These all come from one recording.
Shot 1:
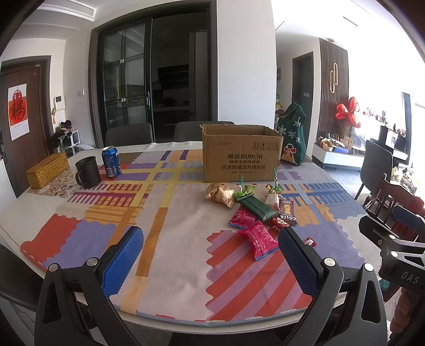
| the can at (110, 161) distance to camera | 49.5 centimetres |
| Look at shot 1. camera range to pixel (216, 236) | 30.7 centimetres |
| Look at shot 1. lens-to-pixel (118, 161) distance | 52.7 centimetres |
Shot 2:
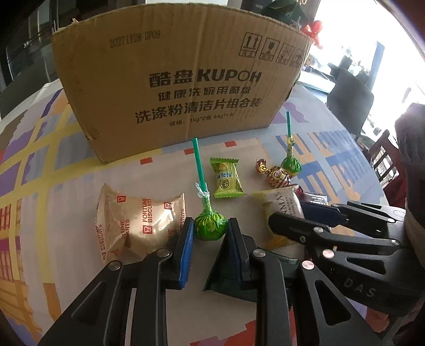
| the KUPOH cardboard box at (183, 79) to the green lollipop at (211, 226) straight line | 11.3 centimetres |
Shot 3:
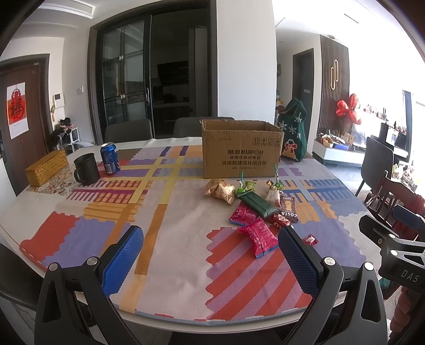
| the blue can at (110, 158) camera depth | 48.9 centimetres |
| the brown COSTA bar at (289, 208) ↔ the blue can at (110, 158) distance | 56.7 centimetres |
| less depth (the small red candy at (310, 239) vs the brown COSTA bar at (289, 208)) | the small red candy |
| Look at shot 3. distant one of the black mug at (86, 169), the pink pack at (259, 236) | the black mug |
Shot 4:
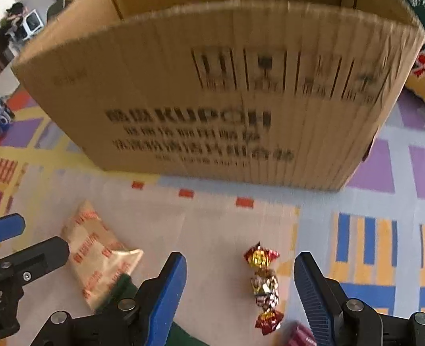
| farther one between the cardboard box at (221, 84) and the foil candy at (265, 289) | the foil candy |
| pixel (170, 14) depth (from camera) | 7.6 centimetres |
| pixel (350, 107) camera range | 9.6 centimetres |
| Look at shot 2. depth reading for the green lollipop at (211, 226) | 11.4 centimetres |
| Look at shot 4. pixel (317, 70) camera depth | 8.5 centimetres |
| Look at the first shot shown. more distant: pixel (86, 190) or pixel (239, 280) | pixel (86, 190) |
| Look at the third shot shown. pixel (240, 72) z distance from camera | 129.6 centimetres |
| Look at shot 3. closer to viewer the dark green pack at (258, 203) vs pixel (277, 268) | pixel (277, 268) |
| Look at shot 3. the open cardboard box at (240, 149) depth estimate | 43.2 centimetres |
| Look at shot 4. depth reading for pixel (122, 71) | 10.7 centimetres |
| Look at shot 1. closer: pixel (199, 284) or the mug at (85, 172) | pixel (199, 284) |
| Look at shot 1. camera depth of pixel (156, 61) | 265.4 centimetres |
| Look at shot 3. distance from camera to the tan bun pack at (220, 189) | 37.9 centimetres |
